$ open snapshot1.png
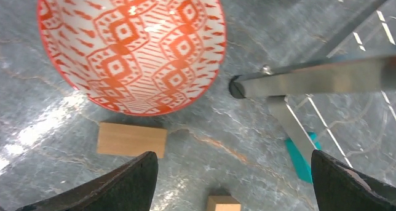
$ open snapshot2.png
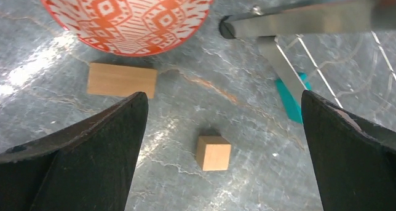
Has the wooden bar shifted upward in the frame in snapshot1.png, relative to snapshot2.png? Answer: no
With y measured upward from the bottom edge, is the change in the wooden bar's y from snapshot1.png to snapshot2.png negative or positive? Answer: positive
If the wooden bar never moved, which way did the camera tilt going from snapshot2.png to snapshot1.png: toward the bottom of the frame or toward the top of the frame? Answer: toward the top of the frame
